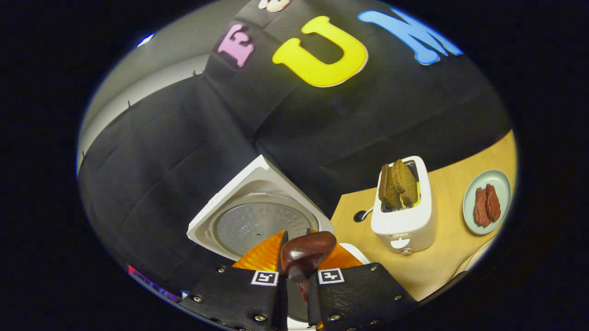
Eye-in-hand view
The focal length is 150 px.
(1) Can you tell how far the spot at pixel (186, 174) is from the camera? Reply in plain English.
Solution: The spot at pixel (186, 174) is at a depth of 29.0 inches.
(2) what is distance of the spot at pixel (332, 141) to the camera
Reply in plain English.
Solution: Relative to the camera, the spot at pixel (332, 141) sits at a depth of 21.4 inches.
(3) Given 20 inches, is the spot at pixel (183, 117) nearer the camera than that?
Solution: nope
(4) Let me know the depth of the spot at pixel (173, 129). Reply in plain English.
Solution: From the lens, the spot at pixel (173, 129) is about 26.7 inches away.
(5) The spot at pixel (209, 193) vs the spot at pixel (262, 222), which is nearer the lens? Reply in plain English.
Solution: Measured from the camera, the closer of the spot at pixel (209, 193) and the spot at pixel (262, 222) is the spot at pixel (262, 222).
